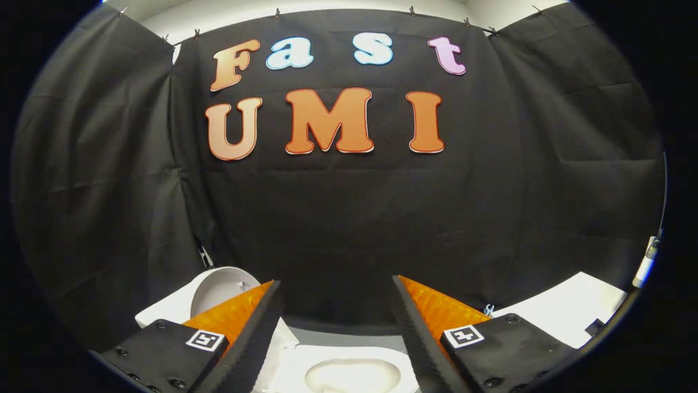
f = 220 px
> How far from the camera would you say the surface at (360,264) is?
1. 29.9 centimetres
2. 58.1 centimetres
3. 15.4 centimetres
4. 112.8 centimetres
4.
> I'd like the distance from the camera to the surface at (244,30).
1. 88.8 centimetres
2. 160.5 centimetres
1.
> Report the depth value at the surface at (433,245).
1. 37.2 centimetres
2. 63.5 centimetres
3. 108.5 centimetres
3.
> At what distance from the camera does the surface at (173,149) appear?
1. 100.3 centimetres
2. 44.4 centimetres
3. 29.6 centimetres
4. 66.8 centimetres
1.
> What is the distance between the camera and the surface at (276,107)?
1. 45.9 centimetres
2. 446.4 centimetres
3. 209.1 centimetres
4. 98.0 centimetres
4.
